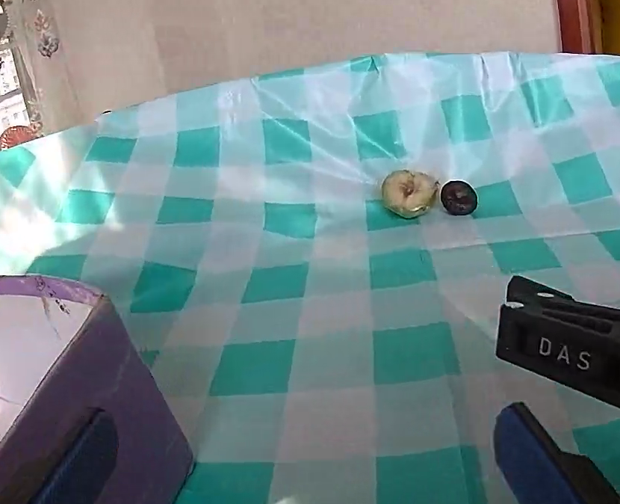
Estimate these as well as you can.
> Of the two, the counter at pixel (310, 389) and point (78, 118), which is closest to the camera?
counter at pixel (310, 389)
> depth from camera for point (7, 110)
[millimetres] Roughly is fine.
1179
> What depth would a depth sensor at the camera report for point (128, 95), in millimetres? Roughly is fine.
1000
> When you look at this picture and think about how far things are from the camera, which would you say is nearer, point (581, 124) or point (503, 271)?
point (503, 271)
> Estimate depth: point (55, 336). [millimetres] Roughly is fine.
257
> What's the depth of point (181, 271) in this frame, in millimetres? Roughly is fine.
444
> I'd like to know the distance between point (7, 110) and the counter at pixel (310, 389). [millimetres] Roughly is fine.
1412
> how far apart point (581, 124) and point (78, 118)
[millimetres] Roughly is fine.
1178
